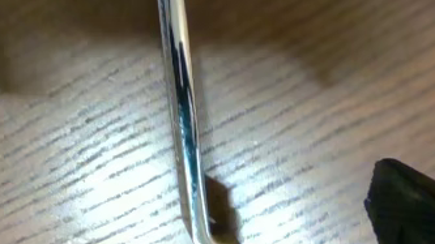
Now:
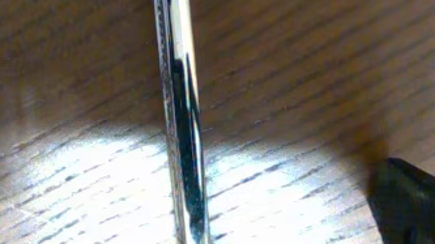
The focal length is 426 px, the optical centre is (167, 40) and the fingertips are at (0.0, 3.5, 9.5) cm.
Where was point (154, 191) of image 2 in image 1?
[158, 129]
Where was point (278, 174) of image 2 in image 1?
[257, 113]
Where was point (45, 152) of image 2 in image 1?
[69, 98]
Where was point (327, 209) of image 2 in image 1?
[298, 143]
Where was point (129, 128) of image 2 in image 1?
[137, 76]
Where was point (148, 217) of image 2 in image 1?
[153, 151]
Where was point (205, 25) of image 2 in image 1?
out of view
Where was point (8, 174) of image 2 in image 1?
[40, 117]
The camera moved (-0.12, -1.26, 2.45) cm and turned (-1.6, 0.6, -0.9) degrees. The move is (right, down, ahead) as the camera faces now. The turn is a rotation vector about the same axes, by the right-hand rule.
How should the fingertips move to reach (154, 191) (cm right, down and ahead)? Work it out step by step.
Same point in image 1: (158, 129)
Lens distortion: small
Corrected for the turn = (158, 129) rotated by (1.6, -0.6, 0.9) degrees = (152, 116)
Shift in y = 116 - 191 = -75 px
Pixels from centre = 116 - 40 = 76 px
Depth = (focal length × move down - pixels from centre × move ahead) / shift = (426 × (-1.26) - 76 × 2.45) / (-75) = (-536.76 - 186.2) / (-75) = -722.96 / (-75) = 9.6 cm
Right of the camera = (x - centre x) × depth / focal length = (154 - 167) × 9.6 / 426 = -0.3 cm
Down from the camera = (y - centre y) × depth / focal length = (191 - 40) × 9.6 / 426 = 3.4 cm
Offset = (right, down, depth) - fingertips = (-0.3, 3.4, 9.6) - (0.0, 3.5, 9.5) = (-0.3, -0.1, 0.1) cm
Would closing now pinch that exact spot? yes
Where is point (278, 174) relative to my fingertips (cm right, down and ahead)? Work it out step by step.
Same point in image 1: (257, 113)
Lens distortion: small
Corrected for the turn = (257, 113) rotated by (1.6, -0.6, 0.9) degrees = (251, 102)
Shift in y = 102 - 174 = -72 px
Pixels from centre = 102 - 40 = 62 px
Depth = (focal length × move down - pixels from centre × move ahead) / shift = (426 × (-1.26) - 62 × 2.45) / (-72) = (-536.76 - 151.9) / (-72) = -688.66 / (-72) = 9.6 cm
Right of the camera = (x - centre x) × depth / focal length = (278 - 167) × 9.6 / 426 = 2.5 cm
Down from the camera = (y - centre y) × depth / focal length = (174 - 40) × 9.6 / 426 = 3.0 cm
Offset = (right, down, depth) - fingertips = (2.5, 3.0, 9.6) - (0.0, 3.5, 9.5) = (2.5, -0.5, 0.1) cm
Would closing now pinch that exact spot? maybe
